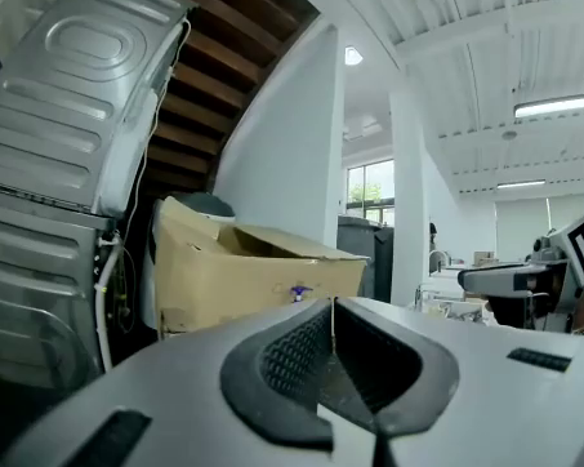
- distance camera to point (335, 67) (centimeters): 91.7
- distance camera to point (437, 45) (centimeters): 85.5
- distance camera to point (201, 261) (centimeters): 35.9
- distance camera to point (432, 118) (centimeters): 201.0
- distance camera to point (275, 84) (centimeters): 149.5
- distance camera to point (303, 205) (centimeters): 100.0
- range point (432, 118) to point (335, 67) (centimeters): 214.0
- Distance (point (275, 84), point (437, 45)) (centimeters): 148.8
